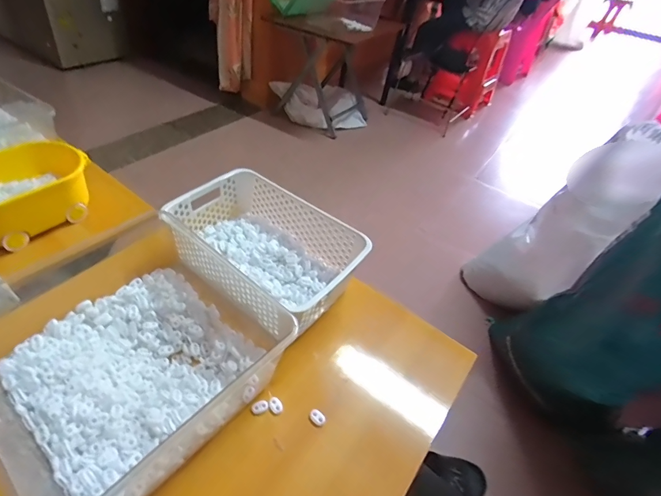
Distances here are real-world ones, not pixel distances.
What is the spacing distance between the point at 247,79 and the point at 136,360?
2.054 m

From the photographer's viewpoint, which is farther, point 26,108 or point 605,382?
point 605,382

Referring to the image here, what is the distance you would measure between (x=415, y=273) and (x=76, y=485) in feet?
5.152

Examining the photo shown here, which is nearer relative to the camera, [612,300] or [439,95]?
[612,300]

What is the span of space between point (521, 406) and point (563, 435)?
0.345 ft

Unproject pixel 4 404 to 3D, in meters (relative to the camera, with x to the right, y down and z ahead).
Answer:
(-0.385, 0.184, 0.407)

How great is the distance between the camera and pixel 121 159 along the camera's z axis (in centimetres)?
176.1

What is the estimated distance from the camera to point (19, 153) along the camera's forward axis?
68.0 centimetres

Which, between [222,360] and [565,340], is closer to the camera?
[222,360]

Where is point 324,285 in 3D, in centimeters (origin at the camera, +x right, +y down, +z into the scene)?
(-1.5, 6.3, 64.6)

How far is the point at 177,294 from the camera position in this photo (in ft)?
1.858

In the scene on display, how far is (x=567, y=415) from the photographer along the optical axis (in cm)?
106.2

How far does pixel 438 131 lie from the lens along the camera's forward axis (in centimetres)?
235.1

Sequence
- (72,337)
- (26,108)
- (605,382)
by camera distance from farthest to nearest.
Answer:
(605,382)
(26,108)
(72,337)

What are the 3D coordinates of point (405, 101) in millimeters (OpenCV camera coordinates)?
(477, -972, 2572)

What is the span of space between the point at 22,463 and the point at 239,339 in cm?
28.0

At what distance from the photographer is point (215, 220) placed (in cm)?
71.0

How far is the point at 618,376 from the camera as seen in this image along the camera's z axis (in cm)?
93.1

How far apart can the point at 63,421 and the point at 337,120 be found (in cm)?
200.9

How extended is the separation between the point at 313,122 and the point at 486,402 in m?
1.624

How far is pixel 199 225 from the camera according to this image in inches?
26.83

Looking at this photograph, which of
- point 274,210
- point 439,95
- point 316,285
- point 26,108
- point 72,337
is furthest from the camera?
point 439,95

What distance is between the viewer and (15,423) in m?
0.400
